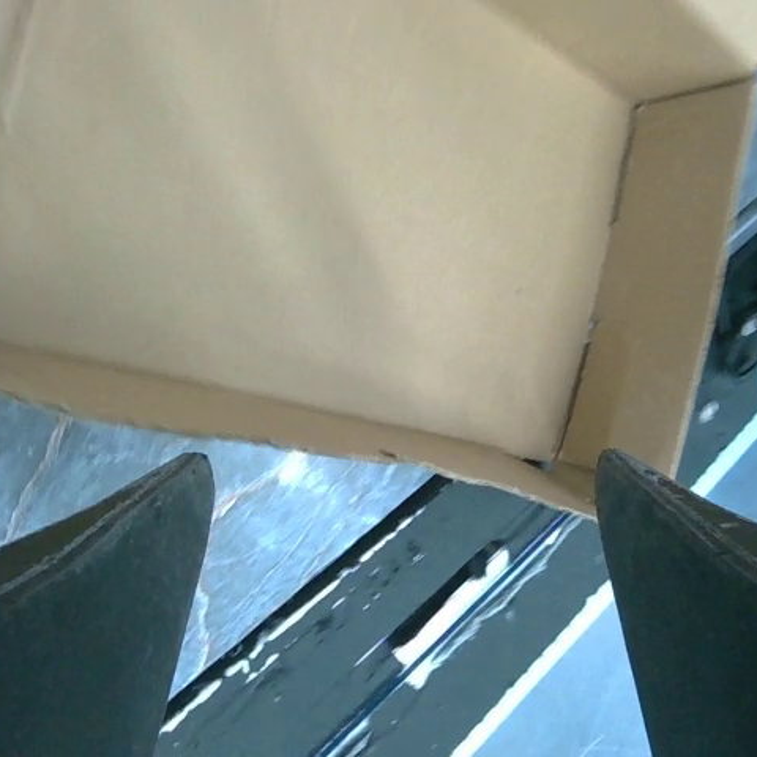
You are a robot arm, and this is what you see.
**Question:** How far in front of the end effector tip, along its axis, is the box @ (x=331, y=224)?
**Answer:** Looking down the gripper's axis, the fingertips are behind the box @ (x=331, y=224) by 12.5cm.

